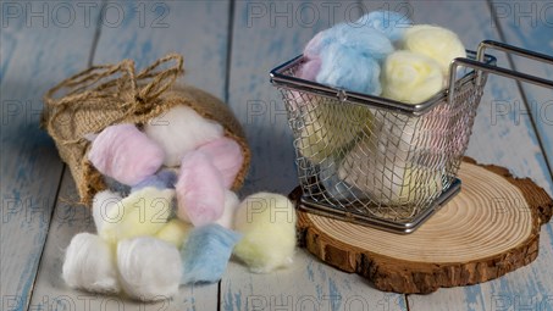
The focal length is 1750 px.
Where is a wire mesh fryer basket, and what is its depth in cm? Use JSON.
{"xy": [409, 139], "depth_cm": 96.9}
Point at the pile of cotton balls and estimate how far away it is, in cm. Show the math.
Position in the image: (175, 211)
Opposite edges: (75, 235), (285, 196)
Apparent size = √((285 - 75)² + (235 - 196)²) = 214 px
Physical size ≈ 11.9 cm
Distance = focal length · physical size / apparent size = 1750 · 11.9 / 214 = 97.3 cm
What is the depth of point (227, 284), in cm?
97.0
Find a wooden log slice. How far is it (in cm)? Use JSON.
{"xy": [443, 238], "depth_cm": 98.5}
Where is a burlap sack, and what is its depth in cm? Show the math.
Position in the image: (125, 105)
Opposite edges: (42, 122), (220, 100)
Apparent size = √((220 - 42)² + (122 - 100)²) = 179 px
Physical size ≈ 10.8 cm
Distance = focal length · physical size / apparent size = 1750 · 10.8 / 179 = 105.6 cm
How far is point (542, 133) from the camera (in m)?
1.170
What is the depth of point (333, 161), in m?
0.997
